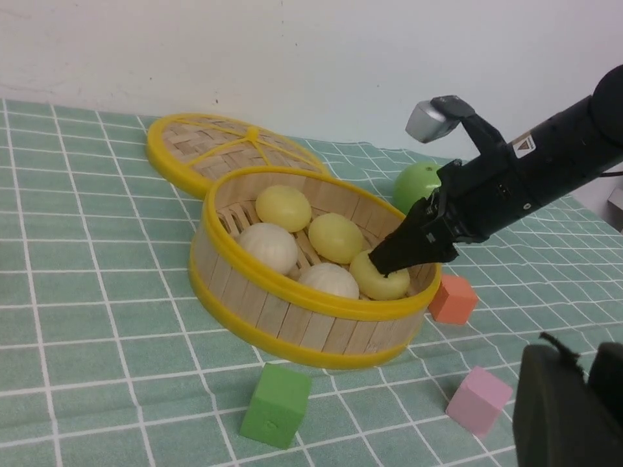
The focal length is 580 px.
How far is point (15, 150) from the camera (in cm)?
57.6
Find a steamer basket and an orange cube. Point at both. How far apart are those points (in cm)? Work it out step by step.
Steamer basket: pixel (321, 329), depth ≈ 44.5 cm
Orange cube: pixel (451, 307), depth ≈ 56.4 cm
Gap in the image plane ≈ 12.0 cm
Depth gap = 56.4 − 44.5 = 11.9 cm
Total distance = √(gap in the image plane² + depth gap²) = √(12.0² + 11.9²) = 16.9 cm
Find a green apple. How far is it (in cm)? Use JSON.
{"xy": [416, 182], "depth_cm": 72.2}
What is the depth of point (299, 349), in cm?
45.2
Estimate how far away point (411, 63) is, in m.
0.884
